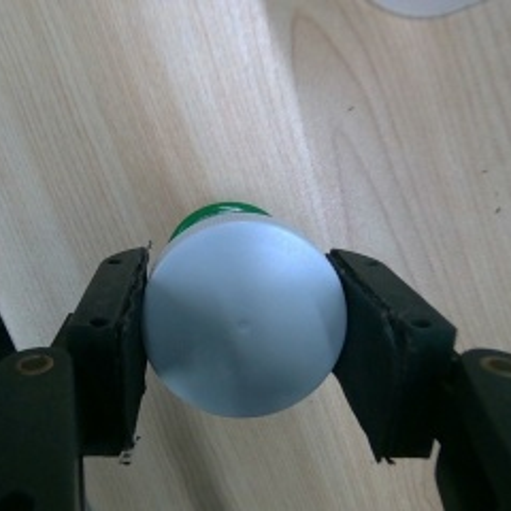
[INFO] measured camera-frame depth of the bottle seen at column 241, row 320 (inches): 3
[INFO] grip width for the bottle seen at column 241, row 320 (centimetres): 4
